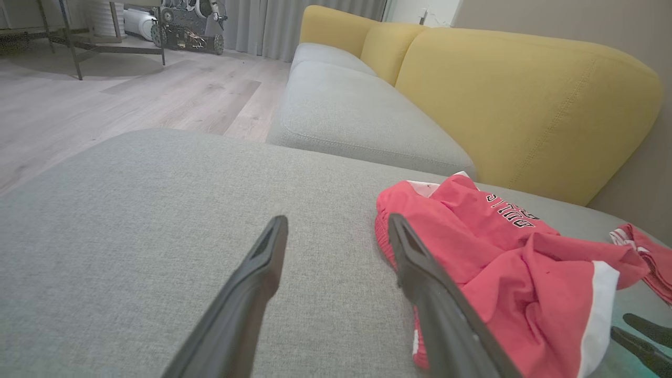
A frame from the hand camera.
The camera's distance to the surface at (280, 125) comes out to 626 mm.
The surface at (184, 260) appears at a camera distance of 203 mm.
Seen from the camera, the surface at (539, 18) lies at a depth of 968 mm.
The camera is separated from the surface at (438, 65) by 1067 mm.
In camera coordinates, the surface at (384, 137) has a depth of 640 mm.
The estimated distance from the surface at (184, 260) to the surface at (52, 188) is 183 mm.
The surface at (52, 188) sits 247 mm from the camera.
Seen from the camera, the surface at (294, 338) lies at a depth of 174 mm.
